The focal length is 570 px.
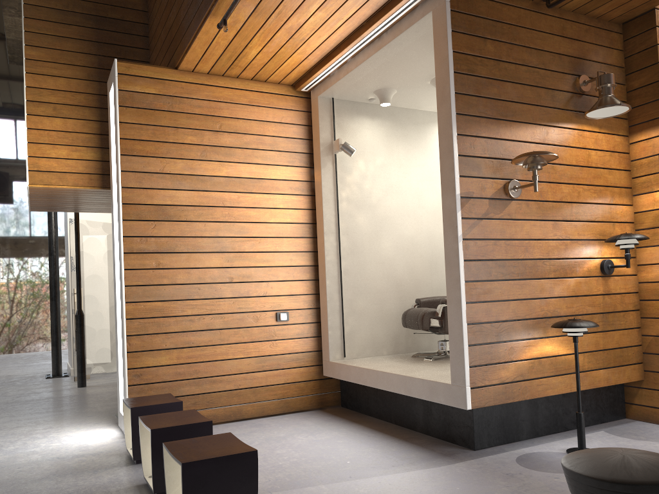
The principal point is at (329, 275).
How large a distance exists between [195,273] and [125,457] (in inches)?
62.3

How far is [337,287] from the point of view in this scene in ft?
17.3

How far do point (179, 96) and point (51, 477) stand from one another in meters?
3.13

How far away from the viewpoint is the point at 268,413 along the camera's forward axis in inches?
201

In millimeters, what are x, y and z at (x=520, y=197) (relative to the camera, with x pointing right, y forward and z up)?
(1286, 3842, 528)

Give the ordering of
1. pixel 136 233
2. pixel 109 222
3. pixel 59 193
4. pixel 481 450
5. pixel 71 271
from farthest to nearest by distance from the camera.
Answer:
pixel 109 222
pixel 71 271
pixel 59 193
pixel 136 233
pixel 481 450

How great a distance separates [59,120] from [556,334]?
4.87m

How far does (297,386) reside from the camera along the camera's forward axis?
5251mm

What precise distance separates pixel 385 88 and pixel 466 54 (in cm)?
154

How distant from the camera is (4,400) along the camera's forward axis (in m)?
6.73

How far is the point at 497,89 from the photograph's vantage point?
380 cm

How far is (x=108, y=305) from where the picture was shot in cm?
861

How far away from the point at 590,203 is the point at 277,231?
103 inches

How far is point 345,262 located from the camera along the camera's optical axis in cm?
534

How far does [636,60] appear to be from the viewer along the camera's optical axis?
4328 millimetres

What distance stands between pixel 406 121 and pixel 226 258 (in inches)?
90.6

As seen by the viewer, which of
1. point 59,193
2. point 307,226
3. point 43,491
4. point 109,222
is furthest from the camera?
point 109,222

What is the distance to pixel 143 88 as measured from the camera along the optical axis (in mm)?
4749

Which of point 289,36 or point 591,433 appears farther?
point 289,36

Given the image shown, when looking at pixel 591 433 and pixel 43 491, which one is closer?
pixel 43 491

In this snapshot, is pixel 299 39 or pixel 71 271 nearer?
pixel 299 39

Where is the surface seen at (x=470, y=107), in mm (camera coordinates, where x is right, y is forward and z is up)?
(912, 3681, 1088)

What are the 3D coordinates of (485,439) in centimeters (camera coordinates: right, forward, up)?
(105, 382, -110)
